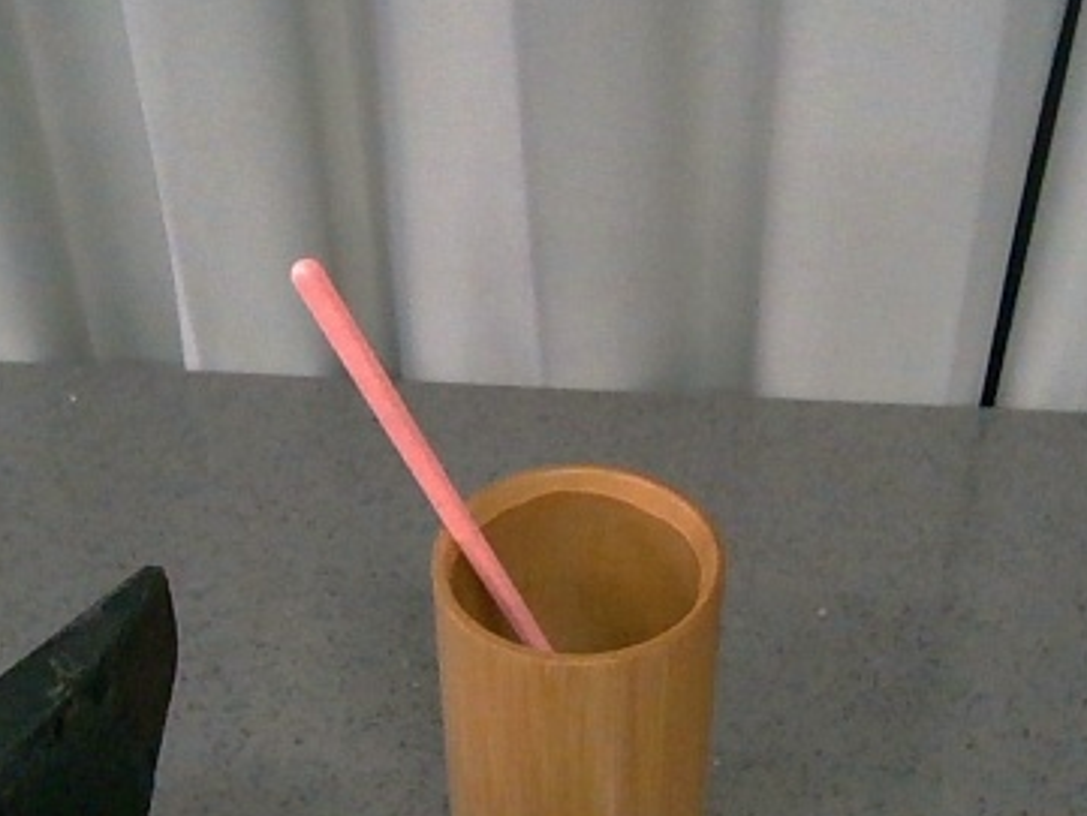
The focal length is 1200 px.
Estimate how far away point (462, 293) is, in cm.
61.8
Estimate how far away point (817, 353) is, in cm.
62.1
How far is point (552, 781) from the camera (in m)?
0.32
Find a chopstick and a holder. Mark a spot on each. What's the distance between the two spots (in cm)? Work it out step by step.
Chopstick: at (408, 435), depth ≈ 32.0 cm
Holder: at (579, 715), depth ≈ 30.2 cm
Offset in the image plane ≈ 8.3 cm
Depth offset = 32.0 - 30.2 = 1.8 cm
Straight-line distance = √(offset in the image plane² + depth offset²) = √(8.3² + 1.8²) = 8.5 cm
